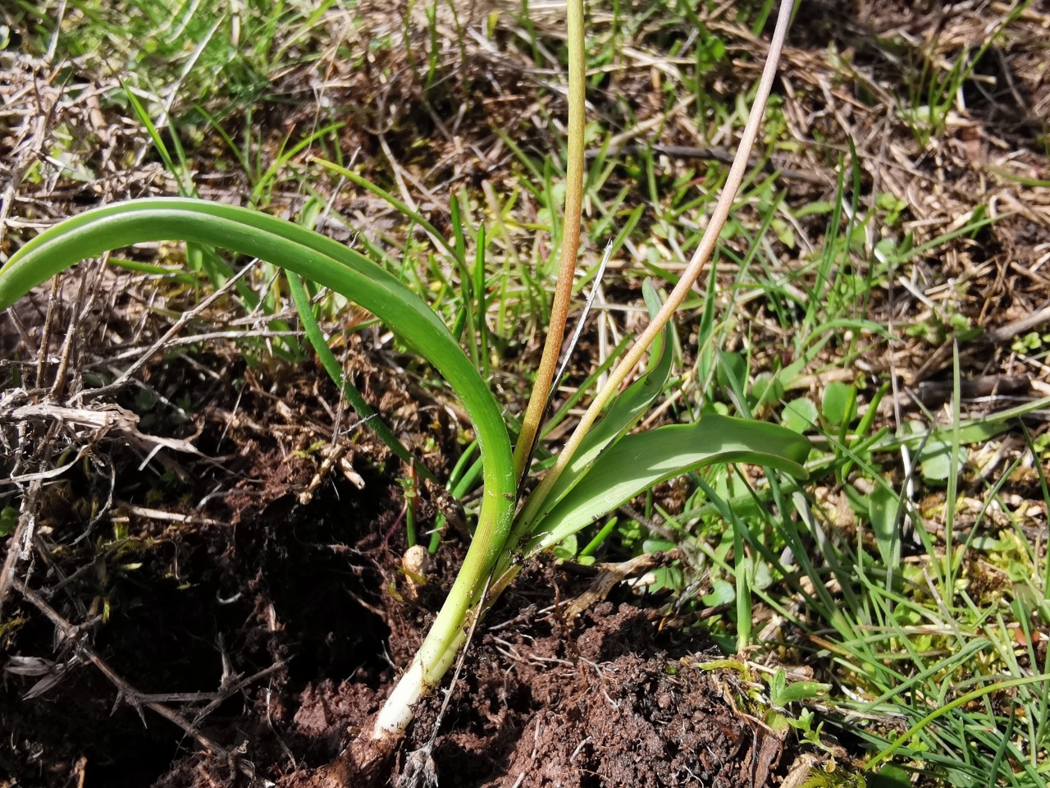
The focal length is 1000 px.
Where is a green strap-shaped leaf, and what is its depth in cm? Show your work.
Position in the image: (667, 465)
Edge pixels: (539, 519), (797, 433)
Span in pixels = sqrt((797 - 539)^2 + (519 - 433)^2) = 272 px
Physical span: about 6.8 cm
Distance = focal length * physical span / span in pixels = 1000 * 6.8 / 272 = 25.0 cm
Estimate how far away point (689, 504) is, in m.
0.31
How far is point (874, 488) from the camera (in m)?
0.31
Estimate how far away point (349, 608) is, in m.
0.30
